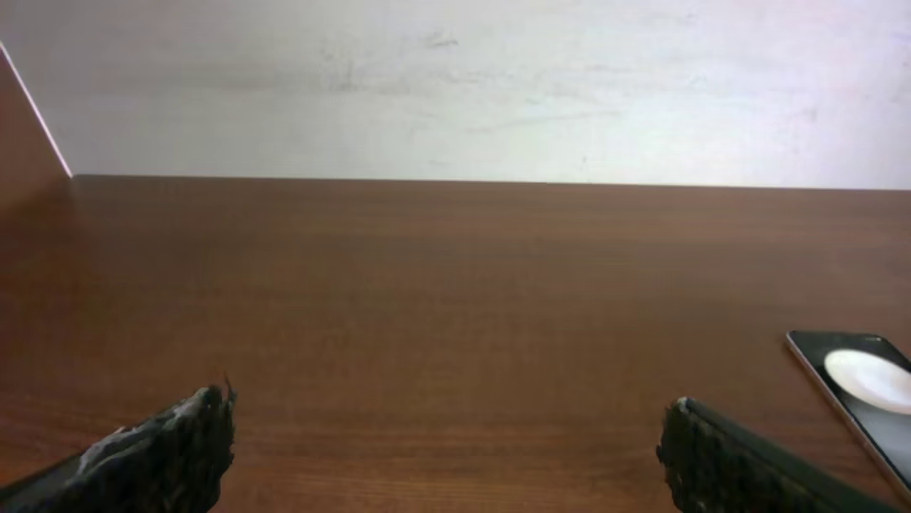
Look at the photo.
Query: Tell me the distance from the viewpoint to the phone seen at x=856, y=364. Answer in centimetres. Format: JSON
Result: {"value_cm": 32.4}
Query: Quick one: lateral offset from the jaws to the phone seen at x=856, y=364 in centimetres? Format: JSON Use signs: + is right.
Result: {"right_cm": 28.3}
